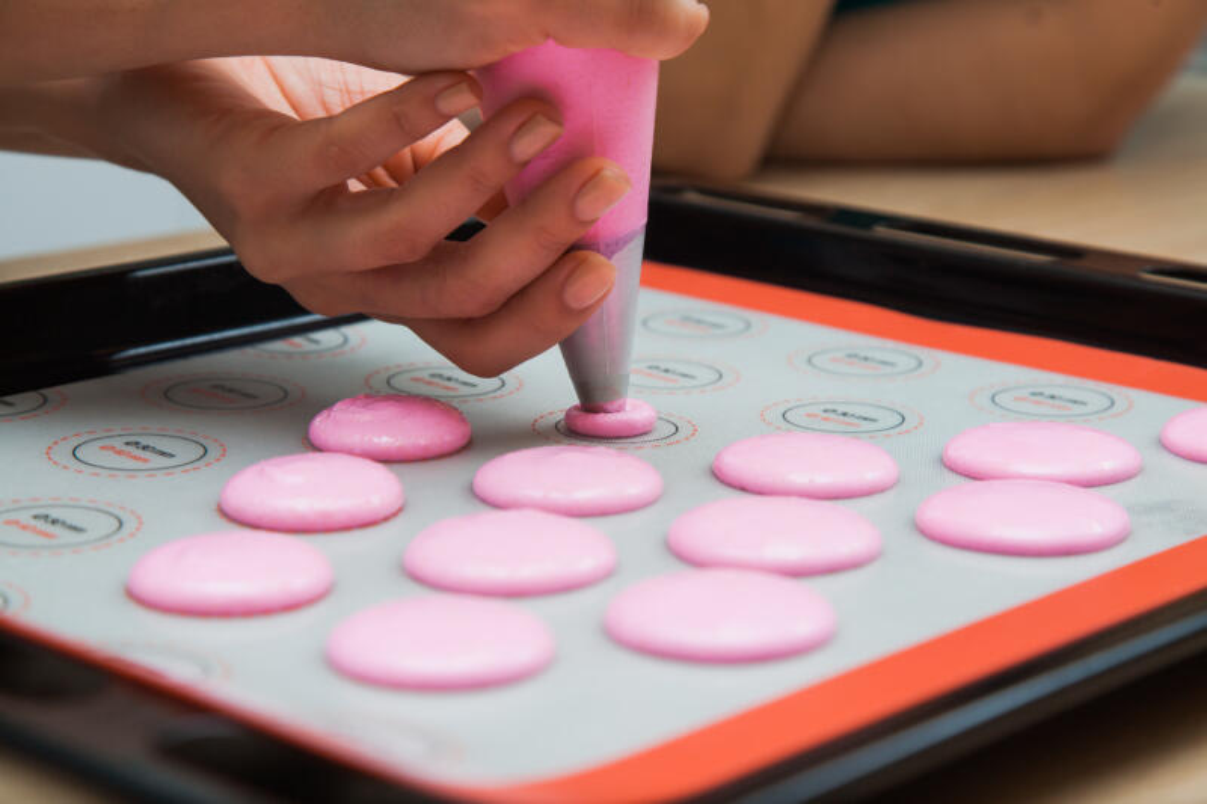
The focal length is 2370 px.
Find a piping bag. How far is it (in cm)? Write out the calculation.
Pixel: (614, 136)
Endpoints: (575, 49), (614, 408)
Apparent size = √((614 - 575)² + (408 - 49)²) = 361 px
Physical size ≈ 7.9 cm
Distance from the camera = focal length · physical size / apparent size = 2370 · 7.9 / 361 = 51.9 cm
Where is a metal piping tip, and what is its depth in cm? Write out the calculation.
Pixel: (608, 331)
Endpoints: (589, 409), (631, 234)
Apparent size = √((631 - 589)² + (409 - 234)²) = 180 px
Physical size ≈ 4.3 cm
Distance from the camera = focal length · physical size / apparent size = 2370 · 4.3 / 180 = 56.6 cm
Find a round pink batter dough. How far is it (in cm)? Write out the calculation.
Pixel: (718, 617)
Endpoints: (607, 614), (833, 617)
Apparent size = √((833 - 607)² + (617 - 614)²) = 226 px
Physical size ≈ 4.3 cm
Distance from the camera = focal length · physical size / apparent size = 2370 · 4.3 / 226 = 45.1 cm
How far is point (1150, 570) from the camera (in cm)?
48.4
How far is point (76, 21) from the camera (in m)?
0.527
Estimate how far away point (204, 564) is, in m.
0.469
